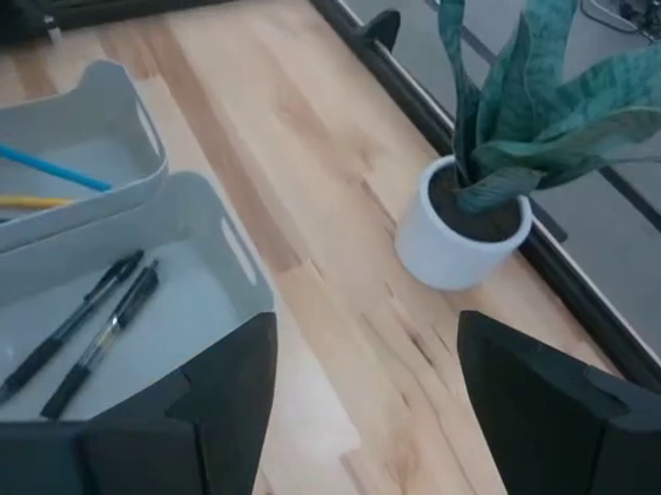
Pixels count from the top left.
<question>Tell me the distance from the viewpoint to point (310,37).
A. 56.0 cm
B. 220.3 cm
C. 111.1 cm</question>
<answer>A.</answer>
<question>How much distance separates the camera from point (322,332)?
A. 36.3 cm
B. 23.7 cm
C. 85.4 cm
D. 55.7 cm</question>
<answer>A.</answer>
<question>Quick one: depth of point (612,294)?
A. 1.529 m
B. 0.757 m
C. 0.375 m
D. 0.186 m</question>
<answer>A.</answer>
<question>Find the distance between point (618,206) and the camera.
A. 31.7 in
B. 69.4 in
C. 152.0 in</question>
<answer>B.</answer>
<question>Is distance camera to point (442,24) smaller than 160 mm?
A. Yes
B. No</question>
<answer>B.</answer>
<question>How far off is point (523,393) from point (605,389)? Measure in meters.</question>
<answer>0.014 m</answer>
